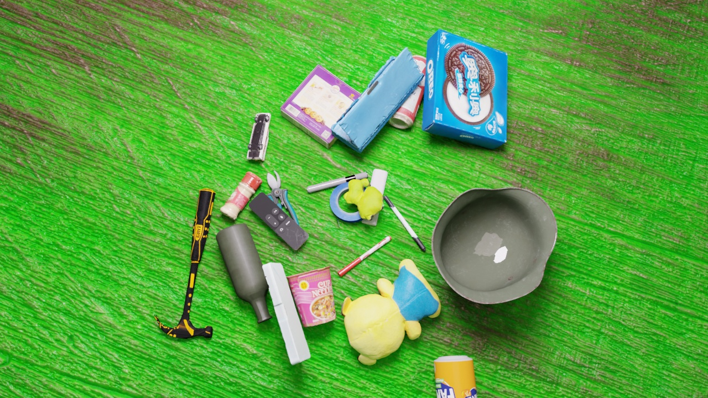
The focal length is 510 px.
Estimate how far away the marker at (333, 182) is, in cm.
114.8
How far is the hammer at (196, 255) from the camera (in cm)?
108.1
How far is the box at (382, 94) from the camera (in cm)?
110.1
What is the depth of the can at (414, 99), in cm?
118.6
